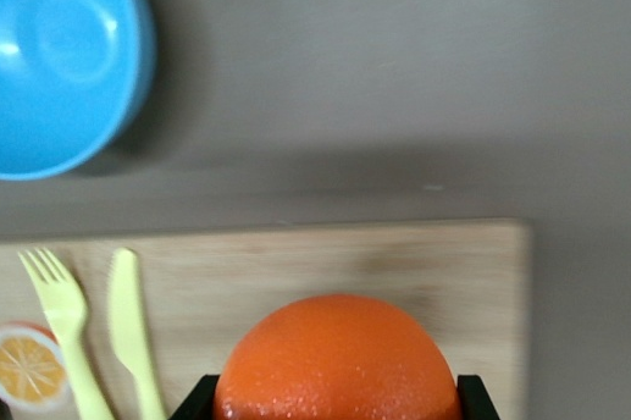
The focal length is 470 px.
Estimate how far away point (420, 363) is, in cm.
13.0
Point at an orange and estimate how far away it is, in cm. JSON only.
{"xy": [338, 403], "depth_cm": 11.9}
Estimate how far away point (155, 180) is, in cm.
27.5
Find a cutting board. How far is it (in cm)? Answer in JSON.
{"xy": [458, 275], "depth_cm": 27.1}
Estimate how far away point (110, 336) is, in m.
0.285
